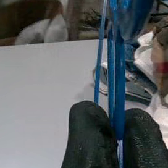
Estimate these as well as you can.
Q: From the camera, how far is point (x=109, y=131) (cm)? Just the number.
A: 7.6
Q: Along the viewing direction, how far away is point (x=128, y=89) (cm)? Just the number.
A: 43.0
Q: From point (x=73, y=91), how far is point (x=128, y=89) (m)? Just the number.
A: 0.115
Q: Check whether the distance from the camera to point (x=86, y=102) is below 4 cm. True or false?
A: false
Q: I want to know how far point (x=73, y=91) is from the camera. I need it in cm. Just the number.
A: 49.3
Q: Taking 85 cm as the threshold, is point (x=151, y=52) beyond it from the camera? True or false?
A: false
